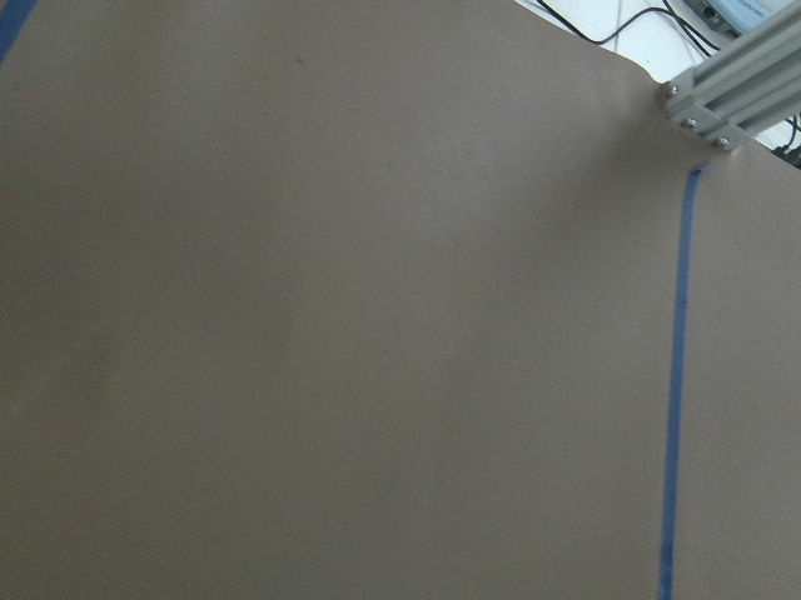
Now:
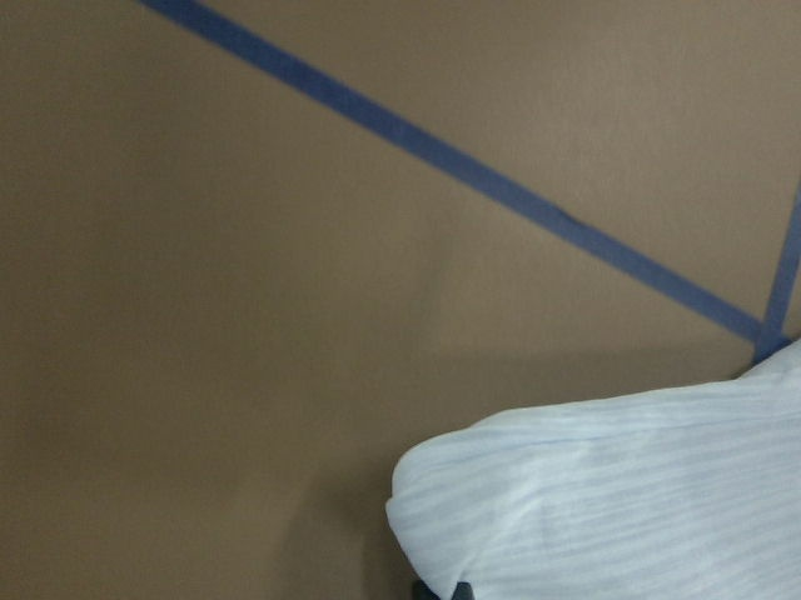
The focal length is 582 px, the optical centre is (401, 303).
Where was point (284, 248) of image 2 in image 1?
out of view
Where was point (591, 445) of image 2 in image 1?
out of view
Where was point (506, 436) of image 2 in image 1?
out of view
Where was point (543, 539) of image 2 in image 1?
out of view
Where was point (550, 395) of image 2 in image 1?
out of view
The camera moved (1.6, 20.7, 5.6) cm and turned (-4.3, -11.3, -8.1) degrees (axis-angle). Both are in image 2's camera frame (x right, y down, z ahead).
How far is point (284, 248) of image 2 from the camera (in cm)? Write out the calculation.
Match in image 1: out of view, so can't triangulate
Depth by eye ≈ 18.6 cm
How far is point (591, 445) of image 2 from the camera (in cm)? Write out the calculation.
Match in image 1: out of view, so can't triangulate
Depth by eye ≈ 19.3 cm
